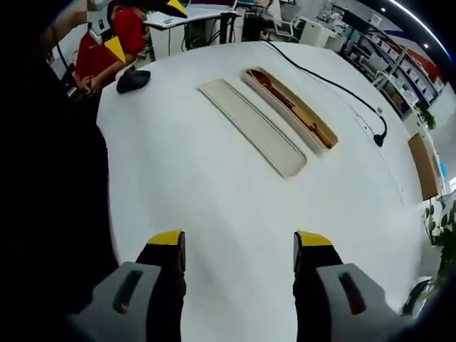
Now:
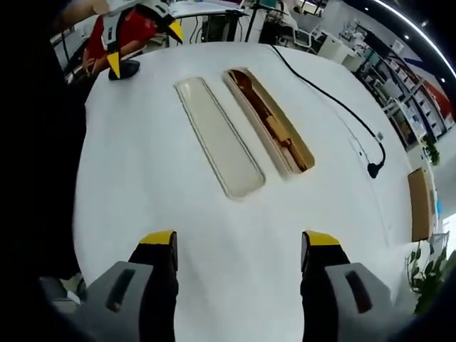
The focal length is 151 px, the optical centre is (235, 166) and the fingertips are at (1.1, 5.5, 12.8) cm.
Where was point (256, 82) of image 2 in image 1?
[273, 78]
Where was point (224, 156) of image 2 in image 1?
[269, 145]
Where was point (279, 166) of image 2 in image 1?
[313, 147]
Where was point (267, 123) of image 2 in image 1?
[294, 113]
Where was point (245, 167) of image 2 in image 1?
[289, 152]
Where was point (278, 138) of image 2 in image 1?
[306, 124]
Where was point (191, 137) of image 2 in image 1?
[234, 133]
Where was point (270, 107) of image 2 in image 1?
[291, 99]
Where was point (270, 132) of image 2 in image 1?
[300, 120]
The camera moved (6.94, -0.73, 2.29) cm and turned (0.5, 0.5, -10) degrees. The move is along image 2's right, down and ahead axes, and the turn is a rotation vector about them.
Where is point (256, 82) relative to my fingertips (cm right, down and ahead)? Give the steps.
In image 1: (273, 78)
Lens distortion: too large to triangulate
Depth ≈ 24.9 cm
Right of the camera ≈ 4.0 cm
Down from the camera ≈ -15.8 cm
Offset = (right, down, depth) − fingertips = (4.0, -15.8, 24.9) − (1.1, 5.5, 12.8) = (2.9, -21.3, 12.1) cm
Is that point where the fingertips would close? no
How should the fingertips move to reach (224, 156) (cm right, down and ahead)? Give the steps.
In image 1: (269, 145)
Lens distortion: small
With the camera's turn undone = (269, 145) rotated by (-0.5, -0.5, 10) degrees = (271, 152)
Disparity in x = 271 − 224 = 47 px
Pixels from centre = 271 − 235 = 36 px
Depth = (focal length × move right − pixels from centre × move ahead) / disparity = (151 × 6.94 − 36 × 2.29) / 47 = (1047.94 − 82.44) / 47 = 965.5 / 47 = 20.5 cm
Right of the camera = (x − centre x) × depth / focal length = (224 − 235) × 20.5 / 151 = -1.5 cm
Down from the camera = (y − centre y) × depth / focal length = (156 − 166) × 20.5 / 151 = -1.4 cm
Offset = (right, down, depth) − fingertips = (-1.5, -1.4, 20.5) − (1.1, 5.5, 12.8) = (-2.6, -6.9, 7.7) cm
Is that point where the fingertips would close? no
